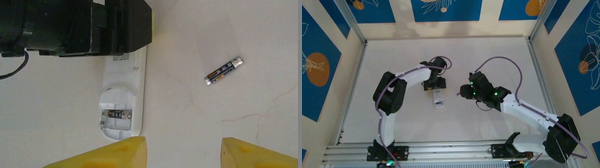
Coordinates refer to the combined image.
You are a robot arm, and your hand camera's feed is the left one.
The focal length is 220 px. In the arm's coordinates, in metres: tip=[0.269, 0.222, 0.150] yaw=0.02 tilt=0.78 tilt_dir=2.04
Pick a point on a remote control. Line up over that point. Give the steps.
Remote control: pixel (126, 76)
Where the gripper would land: (239, 130)
Error right in the picture: about -0.124 m
Error up in the picture: about 0.057 m
Picture right, in the arm's axes = (cos(yaw), sin(yaw)) = (cos(0.02), sin(0.02)) = (1.000, 0.020)
Picture up, in the arm's axes = (-sin(yaw), cos(yaw)) = (-0.020, 1.000)
Move = error right * picture right + error up * picture up = -0.124 * (1.000, 0.020) + 0.057 * (-0.020, 1.000) = (-0.125, 0.055) m
Goal = tip + move = (0.269, 0.222) + (-0.125, 0.055) = (0.144, 0.277) m
Distance to move = sqrt((-0.125)^2 + 0.055^2) = 0.137 m
Lined up before the move (within 0.02 m)? 0.137 >= 0.02, so no
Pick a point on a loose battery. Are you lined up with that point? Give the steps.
Loose battery: pixel (223, 70)
Where the gripper would land: (239, 130)
Error right in the picture: about -0.012 m
Error up in the picture: about 0.057 m
Picture right, in the arm's axes = (cos(yaw), sin(yaw)) = (cos(0.02), sin(0.02)) = (1.000, 0.020)
Picture up, in the arm's axes = (-sin(yaw), cos(yaw)) = (-0.020, 1.000)
Move = error right * picture right + error up * picture up = -0.012 * (1.000, 0.020) + 0.057 * (-0.020, 1.000) = (-0.013, 0.057) m
Goal = tip + move = (0.269, 0.222) + (-0.013, 0.057) = (0.256, 0.279) m
Distance to move = sqrt((-0.013)^2 + 0.057^2) = 0.058 m
Lined up (within 0.02 m)? 0.058 >= 0.02, so no
